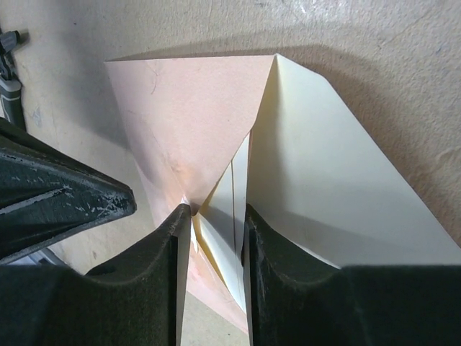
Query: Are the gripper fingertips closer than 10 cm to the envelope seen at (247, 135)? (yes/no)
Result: Yes
